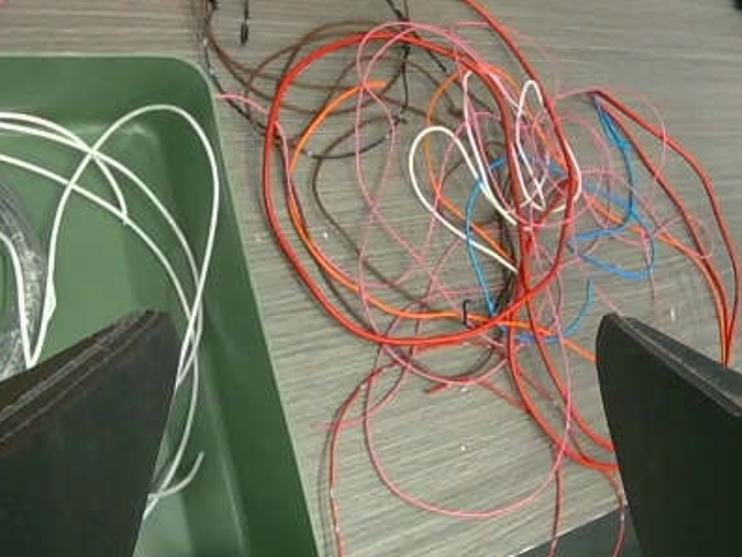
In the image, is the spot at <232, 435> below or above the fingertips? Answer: The spot at <232, 435> appears below the fingertips in the image.
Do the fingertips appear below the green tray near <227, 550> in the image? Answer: No.
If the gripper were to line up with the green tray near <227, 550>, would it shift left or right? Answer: The answer is left.
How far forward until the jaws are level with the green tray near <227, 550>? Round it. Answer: Roughly 0.01 m.
